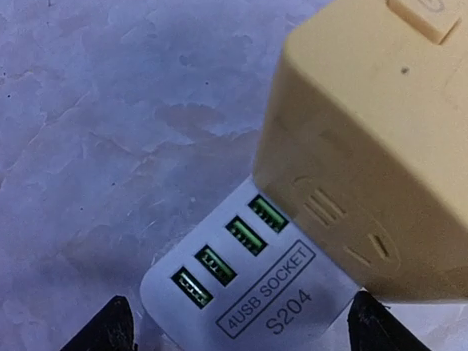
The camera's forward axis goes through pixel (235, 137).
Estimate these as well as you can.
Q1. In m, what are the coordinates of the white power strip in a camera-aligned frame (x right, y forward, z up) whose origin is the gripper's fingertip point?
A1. (0.002, 0.010, 0.002)

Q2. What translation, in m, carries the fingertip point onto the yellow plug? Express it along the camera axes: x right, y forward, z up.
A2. (0.024, -0.047, 0.049)

